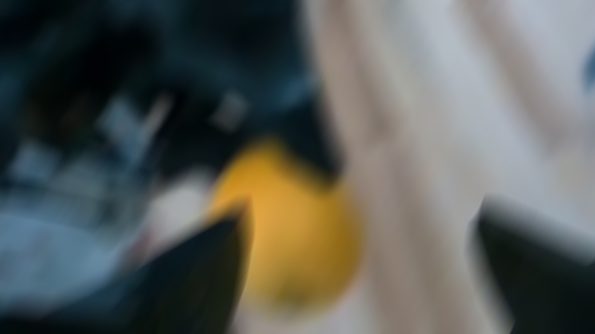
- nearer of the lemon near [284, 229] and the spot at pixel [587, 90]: the lemon near [284, 229]
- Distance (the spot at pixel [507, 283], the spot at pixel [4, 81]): 16.9 cm
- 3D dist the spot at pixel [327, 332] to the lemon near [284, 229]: 26.9 cm
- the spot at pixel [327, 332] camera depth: 36.1 cm
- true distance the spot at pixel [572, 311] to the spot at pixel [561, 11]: 34.2 cm
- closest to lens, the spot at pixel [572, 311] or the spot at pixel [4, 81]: the spot at pixel [572, 311]
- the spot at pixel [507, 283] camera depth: 8.7 cm
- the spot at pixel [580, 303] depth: 6.5 cm
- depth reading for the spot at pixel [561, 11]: 31.7 cm
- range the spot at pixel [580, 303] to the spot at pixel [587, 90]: 29.4 cm
